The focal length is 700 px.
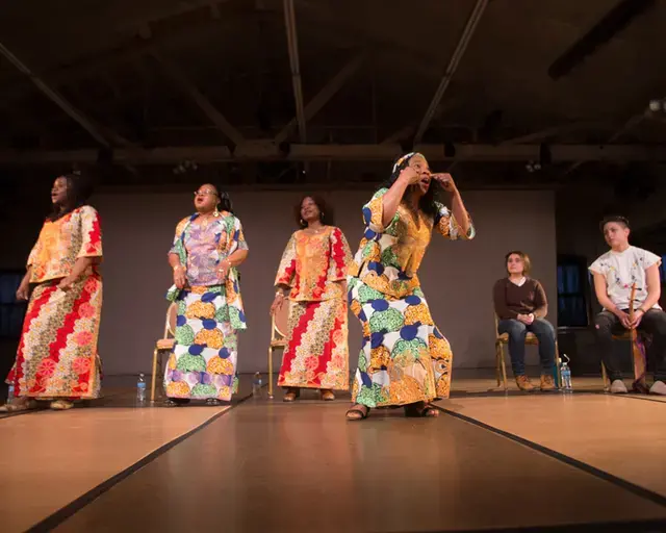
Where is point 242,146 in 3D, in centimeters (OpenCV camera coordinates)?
(-108, -144, 843)

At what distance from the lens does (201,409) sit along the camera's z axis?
3.88 metres

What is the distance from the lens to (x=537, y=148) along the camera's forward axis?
28.7 ft

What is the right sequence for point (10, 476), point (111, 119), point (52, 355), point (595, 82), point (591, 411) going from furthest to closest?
1. point (111, 119)
2. point (595, 82)
3. point (52, 355)
4. point (591, 411)
5. point (10, 476)

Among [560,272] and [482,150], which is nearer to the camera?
[482,150]

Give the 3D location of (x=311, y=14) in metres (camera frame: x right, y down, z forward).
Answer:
(-0.22, -2.61, 7.27)

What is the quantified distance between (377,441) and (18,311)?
30.9 feet

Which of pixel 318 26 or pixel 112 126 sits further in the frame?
pixel 112 126

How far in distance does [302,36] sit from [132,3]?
7.11 feet

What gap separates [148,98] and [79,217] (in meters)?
5.21

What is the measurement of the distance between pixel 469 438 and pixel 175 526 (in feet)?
4.51

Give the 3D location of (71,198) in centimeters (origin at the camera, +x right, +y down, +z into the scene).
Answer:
(-161, -42, 434)

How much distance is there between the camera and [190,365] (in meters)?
4.26

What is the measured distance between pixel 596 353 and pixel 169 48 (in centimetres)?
762

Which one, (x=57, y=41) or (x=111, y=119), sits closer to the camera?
(x=57, y=41)

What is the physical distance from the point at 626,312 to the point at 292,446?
10.2 feet

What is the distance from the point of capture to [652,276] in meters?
4.57

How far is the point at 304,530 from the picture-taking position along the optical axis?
1.29 metres

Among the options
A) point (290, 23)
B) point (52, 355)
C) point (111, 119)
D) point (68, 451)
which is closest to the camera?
point (68, 451)

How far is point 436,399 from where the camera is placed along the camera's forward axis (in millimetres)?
3229

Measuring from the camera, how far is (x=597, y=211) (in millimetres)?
11219

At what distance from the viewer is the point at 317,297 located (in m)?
4.91

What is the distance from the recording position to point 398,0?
638 cm
